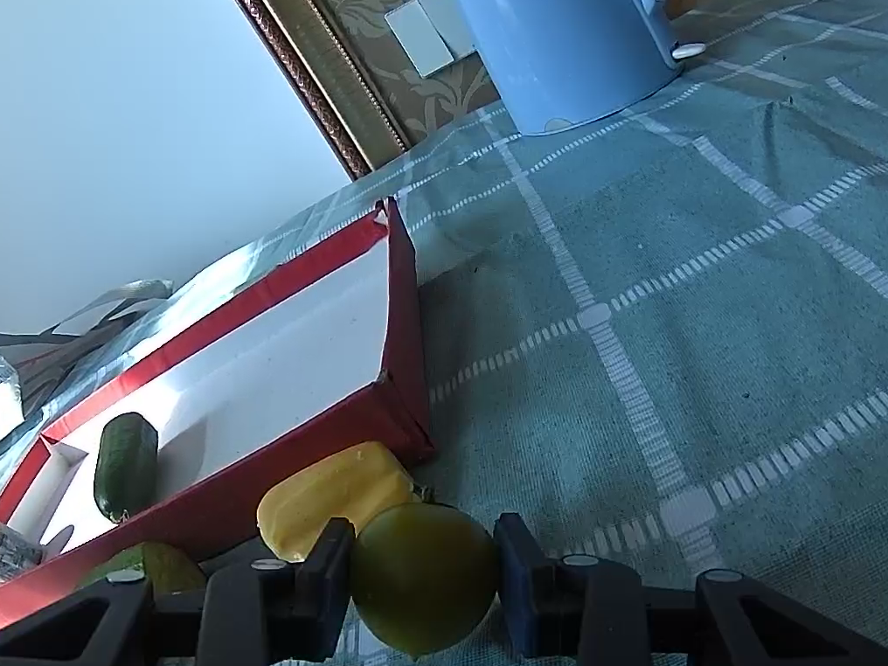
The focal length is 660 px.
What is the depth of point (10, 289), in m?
0.897
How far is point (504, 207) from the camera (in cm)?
38.1
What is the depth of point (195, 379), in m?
0.405
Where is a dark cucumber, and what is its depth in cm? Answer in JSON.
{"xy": [125, 468], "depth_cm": 30.0}
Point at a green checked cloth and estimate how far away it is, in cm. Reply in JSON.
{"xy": [795, 322], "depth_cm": 17.4}
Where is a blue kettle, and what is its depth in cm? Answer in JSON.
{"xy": [572, 34], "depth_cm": 40.4}
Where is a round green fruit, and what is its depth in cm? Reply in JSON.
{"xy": [421, 558], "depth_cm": 12.0}
